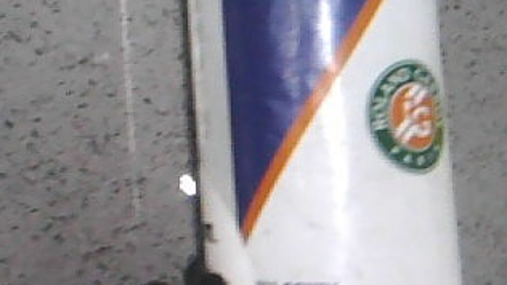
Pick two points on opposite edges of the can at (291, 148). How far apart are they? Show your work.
Actual span: about 6.5 cm
Opposite edges: (199, 156), (444, 136)
Span in the image = sqrt((444 - 199)^2 + (156 - 136)^2) = 246 px
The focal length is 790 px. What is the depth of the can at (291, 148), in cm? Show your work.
Depth = focal length * actual span / span in the image = 790 * 6.5 / 246 = 20.9 cm
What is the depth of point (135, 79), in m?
0.26
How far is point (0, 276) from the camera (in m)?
0.24
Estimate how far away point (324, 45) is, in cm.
19.7
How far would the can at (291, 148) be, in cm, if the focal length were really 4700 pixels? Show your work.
Depth = focal length * actual span / span in the image = 4700 * 6.5 / 246 = 124.2 cm
